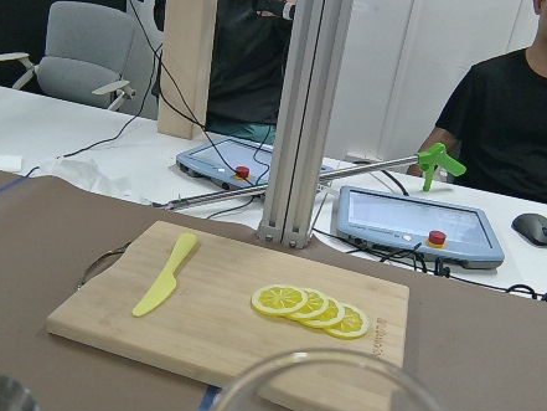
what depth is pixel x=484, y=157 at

The camera is 176.9 cm from pixel x=484, y=157.

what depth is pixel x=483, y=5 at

The camera is 234.8 cm from pixel x=483, y=5.

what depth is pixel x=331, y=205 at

The camera is 118.3 cm from pixel x=331, y=205.

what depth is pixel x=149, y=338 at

The camera is 53.4 cm from pixel x=149, y=338.

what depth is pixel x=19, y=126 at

The camera is 134.3 cm from pixel x=19, y=126.

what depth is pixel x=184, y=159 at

The camera is 122.9 cm from pixel x=184, y=159.

